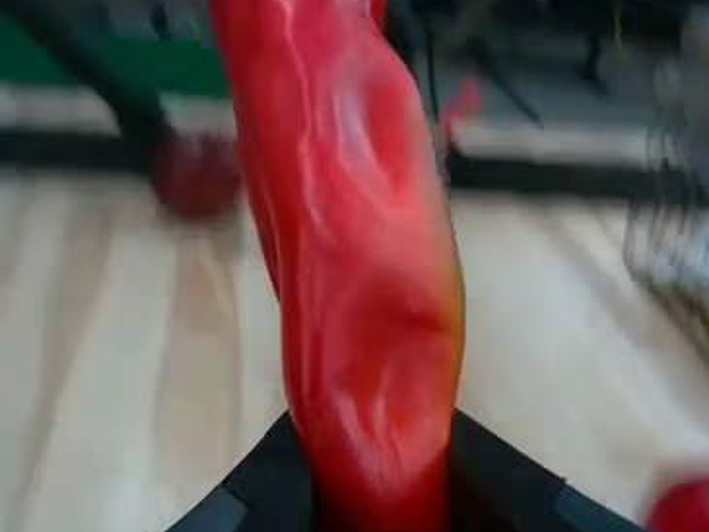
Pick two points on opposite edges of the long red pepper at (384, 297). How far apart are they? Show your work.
Actual size ≈ 2.7 cm
Opposite edges: (281, 314), (462, 285)
Size in pixels = sqrt((462 - 281)^2 + (314 - 285)^2) = 183 px
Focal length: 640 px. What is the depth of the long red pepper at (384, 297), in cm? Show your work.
Depth = focal length * actual size / size in pixels = 640 * 2.7 / 183 = 9.4 cm
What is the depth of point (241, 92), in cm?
10.5
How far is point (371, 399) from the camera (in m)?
0.086
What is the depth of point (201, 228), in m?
0.451
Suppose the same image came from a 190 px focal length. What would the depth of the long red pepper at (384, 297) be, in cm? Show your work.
Depth = focal length * actual size / size in pixels = 190 * 2.7 / 183 = 2.8 cm
